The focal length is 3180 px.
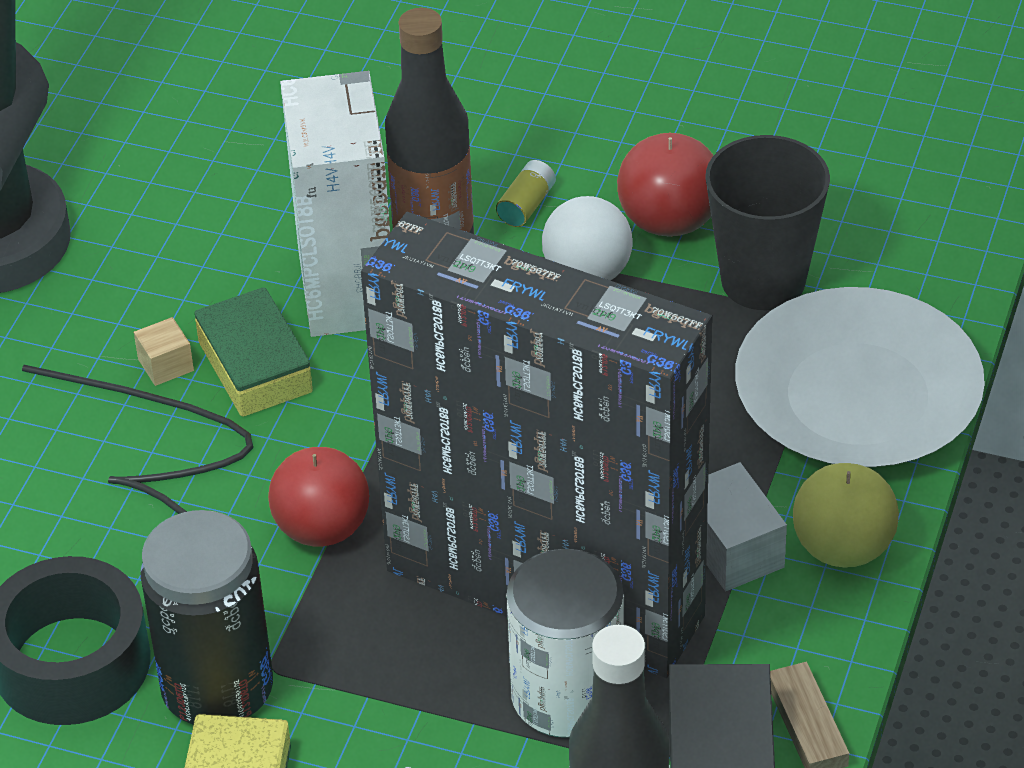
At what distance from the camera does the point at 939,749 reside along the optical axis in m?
3.137

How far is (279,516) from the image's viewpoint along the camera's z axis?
215.8 centimetres

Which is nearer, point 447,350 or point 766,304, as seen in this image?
point 447,350

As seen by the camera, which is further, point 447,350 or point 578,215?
point 578,215

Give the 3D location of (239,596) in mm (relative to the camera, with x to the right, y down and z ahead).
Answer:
(-172, 134, 2002)

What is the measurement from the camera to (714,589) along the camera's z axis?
2152 millimetres

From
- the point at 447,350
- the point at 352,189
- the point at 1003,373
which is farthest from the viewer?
the point at 1003,373

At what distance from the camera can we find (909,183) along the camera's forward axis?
2424 millimetres

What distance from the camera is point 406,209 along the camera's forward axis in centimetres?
230.9

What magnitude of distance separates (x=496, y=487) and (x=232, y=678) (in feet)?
0.688

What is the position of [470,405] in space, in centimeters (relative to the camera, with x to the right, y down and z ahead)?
(-2.6, 1.4, 200.1)

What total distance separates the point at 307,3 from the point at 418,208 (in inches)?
14.05

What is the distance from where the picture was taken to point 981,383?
2.244 metres

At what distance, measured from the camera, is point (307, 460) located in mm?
2158

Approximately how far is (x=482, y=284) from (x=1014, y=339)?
1427mm

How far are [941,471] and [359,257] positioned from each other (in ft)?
1.445

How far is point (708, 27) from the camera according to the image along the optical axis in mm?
2557
